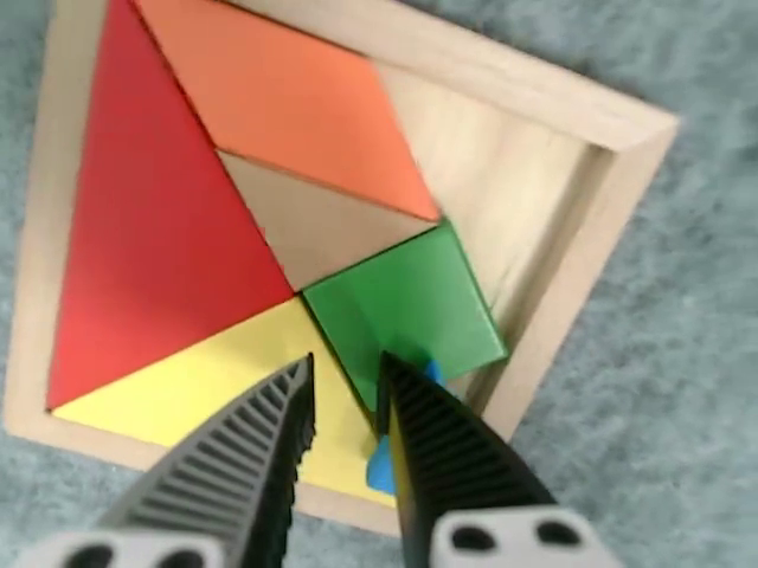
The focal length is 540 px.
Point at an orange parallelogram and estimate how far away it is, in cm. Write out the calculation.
Location: (286, 96)
Edge pixels: (267, 164), (314, 38)
Span in the image = sqrt((314 - 267)^2 + (164 - 38)^2) = 134 px
True span ≈ 2.2 cm
Depth = focal length * true span / span in the image = 540 * 2.2 / 134 = 8.9 cm
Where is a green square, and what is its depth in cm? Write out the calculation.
Location: (409, 308)
Edge pixels: (337, 356), (478, 287)
Span in the image = sqrt((478 - 337)^2 + (356 - 287)^2) = 157 px
True span ≈ 3.2 cm
Depth = focal length * true span / span in the image = 540 * 3.2 / 157 = 11.0 cm
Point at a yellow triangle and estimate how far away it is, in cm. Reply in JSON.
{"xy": [203, 379], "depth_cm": 11.6}
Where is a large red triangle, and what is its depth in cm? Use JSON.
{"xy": [143, 237], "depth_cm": 10.1}
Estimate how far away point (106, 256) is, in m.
0.103
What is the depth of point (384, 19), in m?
0.083
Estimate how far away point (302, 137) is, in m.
0.094
